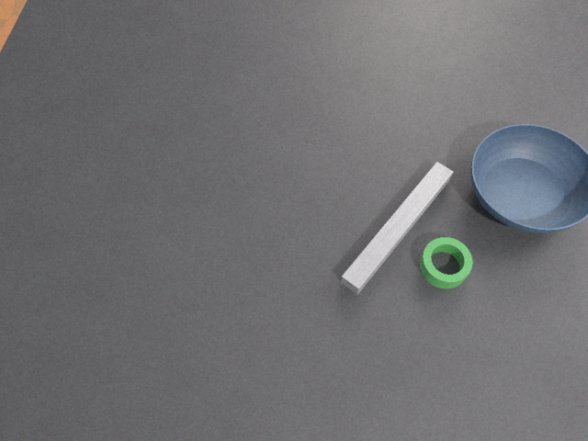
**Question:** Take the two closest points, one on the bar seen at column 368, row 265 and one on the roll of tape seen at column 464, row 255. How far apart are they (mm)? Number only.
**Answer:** 25

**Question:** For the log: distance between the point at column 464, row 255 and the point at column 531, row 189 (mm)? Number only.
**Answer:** 121

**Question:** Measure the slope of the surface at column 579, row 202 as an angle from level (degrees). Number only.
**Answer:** 50

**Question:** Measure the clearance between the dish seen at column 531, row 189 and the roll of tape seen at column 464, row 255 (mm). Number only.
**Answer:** 43

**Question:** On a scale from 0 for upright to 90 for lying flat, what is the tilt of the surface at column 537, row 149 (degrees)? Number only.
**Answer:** 43

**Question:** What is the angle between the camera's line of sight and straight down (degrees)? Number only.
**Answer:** 27

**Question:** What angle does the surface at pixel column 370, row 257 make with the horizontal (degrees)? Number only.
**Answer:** 0

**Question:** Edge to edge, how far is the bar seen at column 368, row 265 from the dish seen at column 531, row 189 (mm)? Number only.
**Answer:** 18

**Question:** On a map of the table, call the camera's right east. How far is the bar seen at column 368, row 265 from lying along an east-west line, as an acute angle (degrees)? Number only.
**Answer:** 50

